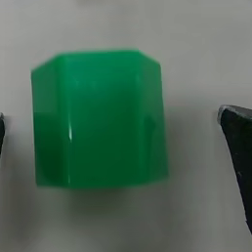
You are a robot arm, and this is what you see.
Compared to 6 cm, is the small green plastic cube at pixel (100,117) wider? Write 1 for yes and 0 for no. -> 0
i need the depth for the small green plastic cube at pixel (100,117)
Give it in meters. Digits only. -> 0.081
